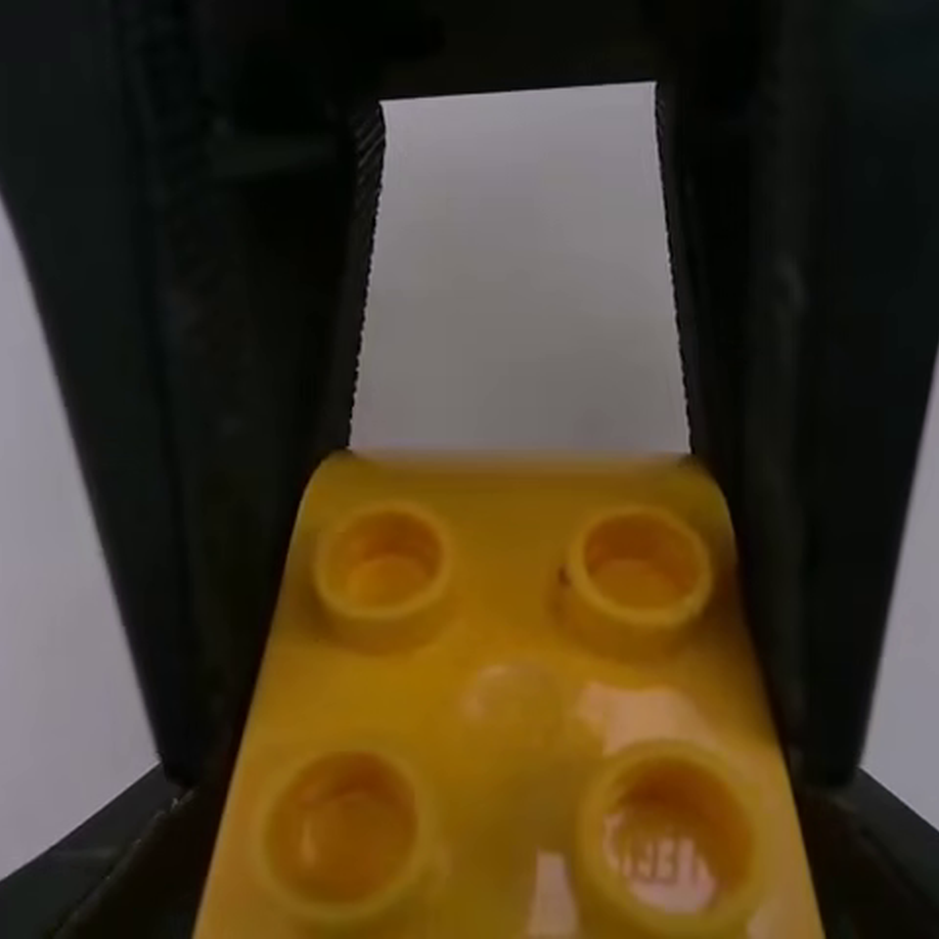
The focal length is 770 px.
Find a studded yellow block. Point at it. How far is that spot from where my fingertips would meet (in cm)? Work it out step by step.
Where the fingertips would meet: at (498, 754), depth ≈ 9.5 cm
Studded yellow block: at (509, 734), depth ≈ 5.6 cm
Ahead = object depth - fingertip depth = 5.6 - 9.5 = -3.9 cm
Right of the fingertips ≈ 0.1 cm
Down from the fingertips ≈ -1.5 cm
Total distance = sqrt(ahead^2 + right^2 + down^2) = sqrt((-3.9)^2 + 0.1^2 + (-1.5)^2) = 4.2 cm
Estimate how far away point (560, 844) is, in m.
0.05
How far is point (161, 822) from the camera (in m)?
0.06
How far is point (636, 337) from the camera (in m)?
0.16
